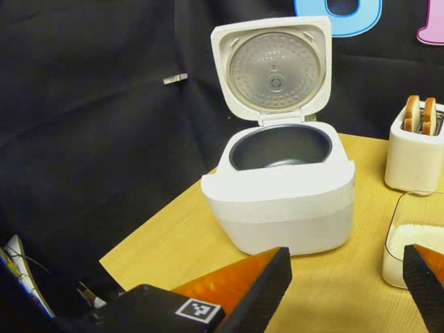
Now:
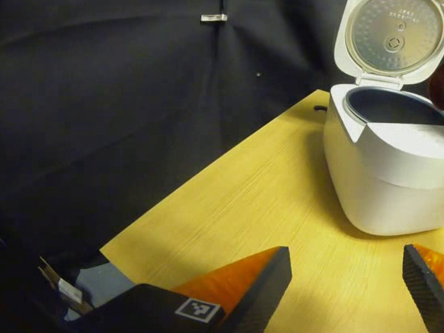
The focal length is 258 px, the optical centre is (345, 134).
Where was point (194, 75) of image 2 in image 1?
[174, 128]
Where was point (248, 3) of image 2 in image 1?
[201, 57]
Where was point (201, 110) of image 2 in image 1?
[189, 155]
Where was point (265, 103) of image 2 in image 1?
hidden
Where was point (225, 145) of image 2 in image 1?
hidden
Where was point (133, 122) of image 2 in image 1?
[132, 174]
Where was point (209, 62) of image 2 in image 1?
[184, 114]
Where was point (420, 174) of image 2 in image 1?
[239, 215]
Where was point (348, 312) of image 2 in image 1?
hidden
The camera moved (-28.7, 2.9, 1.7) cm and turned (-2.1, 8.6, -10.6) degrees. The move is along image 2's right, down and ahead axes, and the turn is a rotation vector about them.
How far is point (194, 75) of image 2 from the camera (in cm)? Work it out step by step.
In image 1: (174, 128)
Lens distortion: too large to triangulate
Depth by eye ≈ 74.6 cm
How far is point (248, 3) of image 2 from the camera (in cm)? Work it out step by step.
In image 1: (201, 57)
Lens distortion: too large to triangulate
Depth by eye ≈ 73.3 cm
